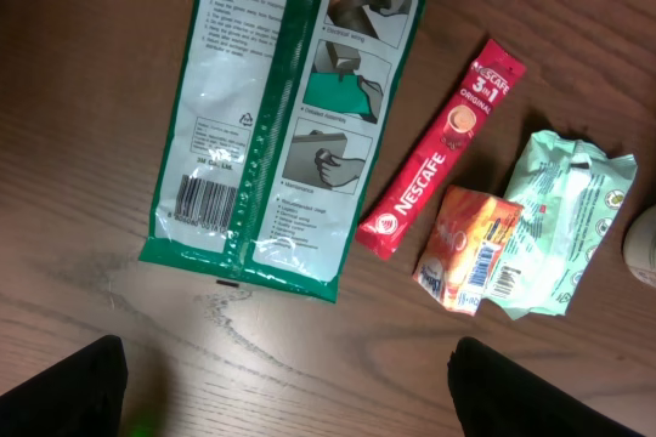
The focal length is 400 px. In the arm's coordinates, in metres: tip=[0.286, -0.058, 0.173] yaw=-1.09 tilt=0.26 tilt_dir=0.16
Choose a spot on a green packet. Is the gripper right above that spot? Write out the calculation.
Green packet: pixel (569, 186)
Going straight down, the gripper lands at: (263, 217)
Gap right in the picture ≈ 0.203 m
Gap up in the picture ≈ 0.021 m
Picture right, in the arm's axes = (cos(yaw), sin(yaw)) = (cos(-1.09), sin(-1.09)) = (0.462, -0.887)
Picture up, in the arm's axes = (-sin(yaw), cos(yaw)) = (0.887, 0.462)
Move = gap right × picture right + gap up × picture up = 0.203 × (0.462, -0.887) + 0.021 × (0.887, 0.462) = (0.112, -0.170) m
Goal = tip + move = (0.286, -0.058) + (0.112, -0.170) = (0.398, -0.228) m
Distance to move = √(0.112² + (-0.170)²) = 0.204 m
Lined up (within 0.02 m)? 0.204 ≥ 0.02, so no
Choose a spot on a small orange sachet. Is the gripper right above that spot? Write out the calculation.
Small orange sachet: pixel (478, 219)
Going straight down, the gripper lands at: (263, 217)
Gap right in the picture ≈ 0.125 m
Gap up in the picture ≈ 0.005 m
Picture right, in the arm's axes = (cos(yaw), sin(yaw)) = (cos(-1.09), sin(-1.09)) = (0.462, -0.887)
Picture up, in the arm's axes = (-sin(yaw), cos(yaw)) = (0.887, 0.462)
Move = gap right × picture right + gap up × picture up = 0.125 × (0.462, -0.887) + 0.005 × (0.887, 0.462) = (0.062, -0.109) m
Goal = tip + move = (0.286, -0.058) + (0.062, -0.109) = (0.348, -0.167) m
Distance to move = √(0.062² + (-0.109)²) = 0.125 m
Lined up (within 0.02 m)? 0.125 ≥ 0.02, so no
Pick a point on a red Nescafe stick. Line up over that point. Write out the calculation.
Red Nescafe stick: pixel (496, 71)
Going straight down, the gripper lands at: (263, 217)
Gap right in the picture ≈ 0.151 m
Gap up in the picture ≈ 0.094 m
Picture right, in the arm's axes = (cos(yaw), sin(yaw)) = (cos(-1.09), sin(-1.09)) = (0.462, -0.887)
Picture up, in the arm's axes = (-sin(yaw), cos(yaw)) = (0.887, 0.462)
Move = gap right × picture right + gap up × picture up = 0.151 × (0.462, -0.887) + 0.094 × (0.887, 0.462) = (0.153, -0.091) m
Goal = tip + move = (0.286, -0.058) + (0.153, -0.091) = (0.439, -0.149) m
Distance to move = √(0.153² + (-0.091)²) = 0.178 m
Already lined up (within 0.02 m)? 0.178 ≥ 0.02, so no
